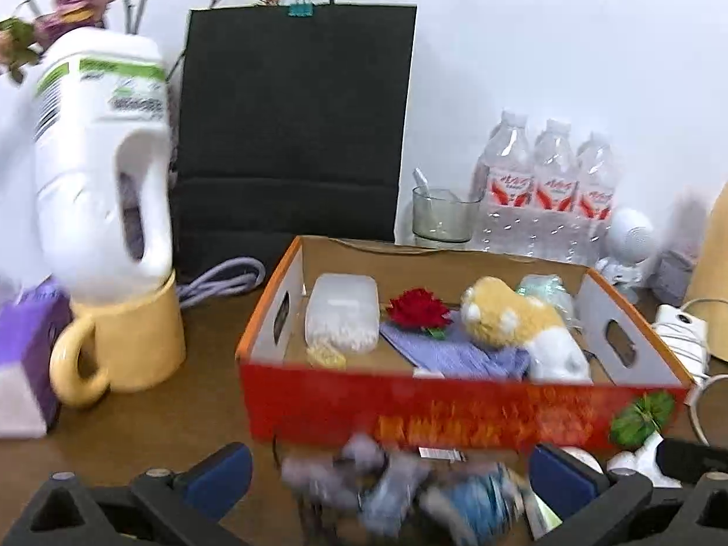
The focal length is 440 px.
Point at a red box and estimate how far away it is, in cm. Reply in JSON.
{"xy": [298, 402], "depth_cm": 26.1}
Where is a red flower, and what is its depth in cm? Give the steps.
Location: (415, 310)
Edges: (418, 288), (418, 329)
Size in the image = 329 - 288 = 41 px
Physical size: about 3.9 cm
Depth = focal length * physical size / size in the image = 440 * 3.9 / 41 = 41.9 cm
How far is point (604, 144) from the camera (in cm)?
48.6
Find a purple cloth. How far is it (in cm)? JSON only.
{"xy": [457, 357], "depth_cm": 36.7}
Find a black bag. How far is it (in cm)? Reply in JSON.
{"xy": [291, 108], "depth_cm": 39.6}
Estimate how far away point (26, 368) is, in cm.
22.3
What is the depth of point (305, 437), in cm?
27.9
